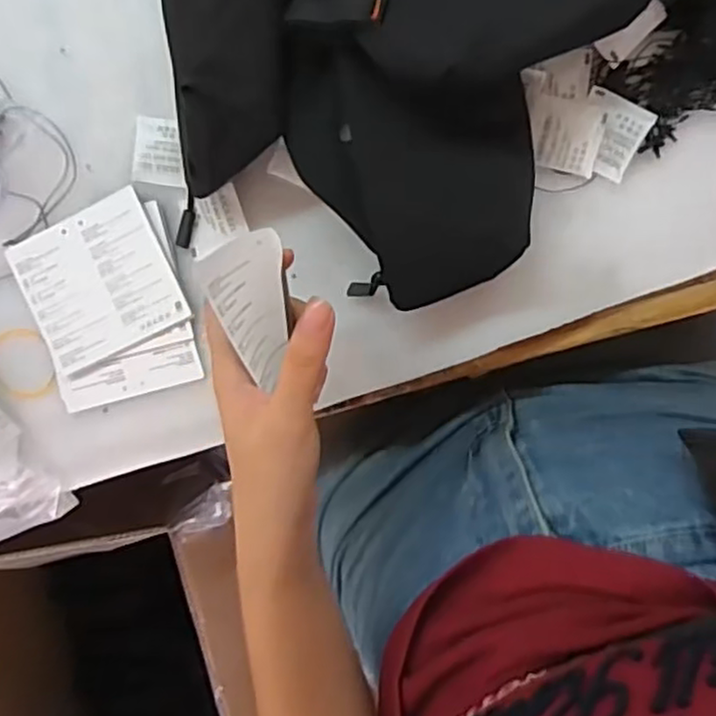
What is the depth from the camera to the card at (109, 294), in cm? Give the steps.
Edges: (67, 218), (131, 349)
Physical size parallel to the image plane ≈ 9.4 cm
Size in the image = √((131 − 67)² + (349 − 218)²) = 146 px
Focal length ≈ 690 px
Depth = focal length × physical size / size in the image = 690 × 9.4 / 146 = 44.4 cm
